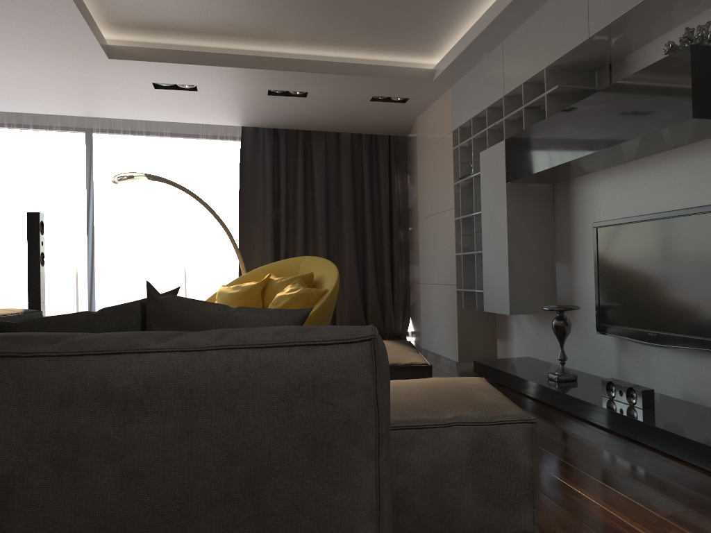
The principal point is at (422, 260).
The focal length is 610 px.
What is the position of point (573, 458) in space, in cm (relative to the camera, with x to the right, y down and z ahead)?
(66, 86, 266)

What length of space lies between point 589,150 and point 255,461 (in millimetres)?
2606

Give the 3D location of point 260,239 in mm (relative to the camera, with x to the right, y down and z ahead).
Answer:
(-1861, -245, 7019)

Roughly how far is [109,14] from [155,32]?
0.38 meters

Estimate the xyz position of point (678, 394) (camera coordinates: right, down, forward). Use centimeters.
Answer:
(138, 72, 330)

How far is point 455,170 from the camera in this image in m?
5.55

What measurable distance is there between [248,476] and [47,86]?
17.0 feet

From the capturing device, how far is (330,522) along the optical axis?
1.43 meters

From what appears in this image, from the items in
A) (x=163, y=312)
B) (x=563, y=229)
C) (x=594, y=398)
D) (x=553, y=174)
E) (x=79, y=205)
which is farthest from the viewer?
(x=79, y=205)

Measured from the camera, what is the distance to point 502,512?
1800 mm

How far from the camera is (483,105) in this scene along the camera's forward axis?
4836 mm

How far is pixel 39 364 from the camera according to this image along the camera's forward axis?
4.58 ft

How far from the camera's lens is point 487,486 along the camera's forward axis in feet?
5.87

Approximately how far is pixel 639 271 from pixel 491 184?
1.63 metres

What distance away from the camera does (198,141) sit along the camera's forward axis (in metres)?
7.14

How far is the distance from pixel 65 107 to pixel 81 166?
899mm

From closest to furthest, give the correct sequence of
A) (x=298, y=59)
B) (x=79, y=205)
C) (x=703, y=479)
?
(x=703, y=479)
(x=298, y=59)
(x=79, y=205)

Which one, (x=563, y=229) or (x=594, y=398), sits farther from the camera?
(x=563, y=229)

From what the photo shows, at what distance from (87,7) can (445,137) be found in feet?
9.89

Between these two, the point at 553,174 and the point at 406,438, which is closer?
the point at 406,438

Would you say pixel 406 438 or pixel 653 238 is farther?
pixel 653 238

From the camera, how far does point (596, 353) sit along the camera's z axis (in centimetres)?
404

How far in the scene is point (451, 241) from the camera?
5.63m
